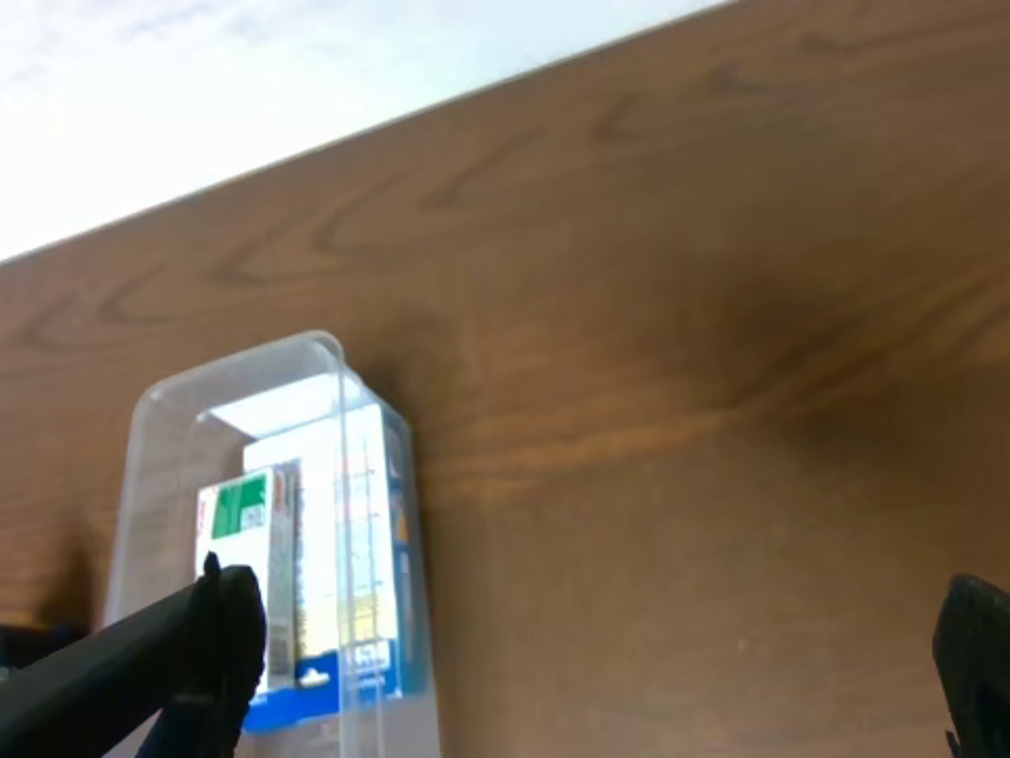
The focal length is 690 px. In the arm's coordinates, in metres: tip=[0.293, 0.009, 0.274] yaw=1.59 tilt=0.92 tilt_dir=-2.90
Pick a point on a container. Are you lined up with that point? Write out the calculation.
Container: pixel (270, 407)
Where the gripper would land if it went straight down: (751, 689)
Error right in the image ≈ -0.275 m
Error up in the image ≈ 0.157 m
Image right, in the arm's axes = (cos(yaw), sin(yaw)) = (cos(1.59), sin(1.59)) = (-0.019, 1.000)
Image up, in the arm's axes = (-sin(yaw), cos(yaw)) = (-1.000, -0.019)
Move = error right · image right + error up · image up = -0.275 · (-0.019, 1.000) + 0.157 · (-1.000, -0.019) = (-0.152, -0.278) m
Target = tip + move = (0.293, 0.009) + (-0.152, -0.278) = (0.141, -0.269) m
Distance to move = √((-0.152)² + (-0.278)²) = 0.317 m
Lined up (within 0.02 m)? 0.317 ≥ 0.02, so no
